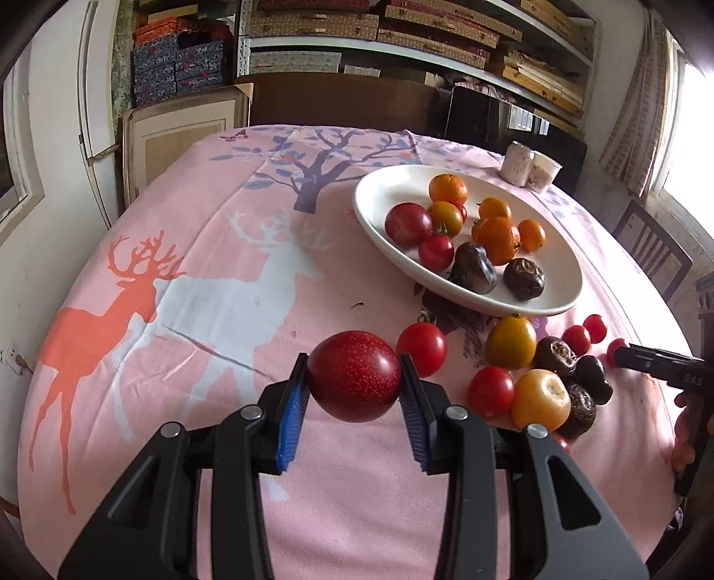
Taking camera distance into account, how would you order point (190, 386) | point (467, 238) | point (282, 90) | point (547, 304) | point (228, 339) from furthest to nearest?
point (282, 90) > point (467, 238) > point (547, 304) > point (228, 339) > point (190, 386)

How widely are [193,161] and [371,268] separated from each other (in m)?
0.365

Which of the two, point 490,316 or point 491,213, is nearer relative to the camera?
point 490,316

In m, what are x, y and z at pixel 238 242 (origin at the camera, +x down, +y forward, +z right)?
(-0.045, 0.223, -0.100)

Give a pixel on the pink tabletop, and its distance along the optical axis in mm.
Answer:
(188, 250), 207 mm

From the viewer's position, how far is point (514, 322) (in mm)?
156

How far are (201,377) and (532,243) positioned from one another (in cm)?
32.9

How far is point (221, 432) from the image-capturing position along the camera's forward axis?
0.063 metres

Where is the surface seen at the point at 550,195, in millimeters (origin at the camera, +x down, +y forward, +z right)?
(-227, 484, 453)

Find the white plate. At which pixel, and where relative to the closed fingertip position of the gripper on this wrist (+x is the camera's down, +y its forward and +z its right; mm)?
(554,277), offset (-53, 108, 217)

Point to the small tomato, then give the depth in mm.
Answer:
(422, 348), 146 mm

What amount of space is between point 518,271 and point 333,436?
0.196 metres

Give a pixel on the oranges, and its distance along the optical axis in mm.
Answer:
[496,239], 213 mm

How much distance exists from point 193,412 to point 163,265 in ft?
0.439

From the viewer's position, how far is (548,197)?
474mm

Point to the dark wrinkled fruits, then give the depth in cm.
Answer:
(473, 268), 18.6 cm

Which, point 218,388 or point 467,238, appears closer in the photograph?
point 218,388

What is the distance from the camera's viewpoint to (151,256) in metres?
0.194

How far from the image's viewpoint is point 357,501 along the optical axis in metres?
0.104

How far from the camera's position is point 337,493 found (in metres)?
0.106

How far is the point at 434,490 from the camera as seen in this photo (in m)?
0.111

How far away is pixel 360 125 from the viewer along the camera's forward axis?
41.48 inches
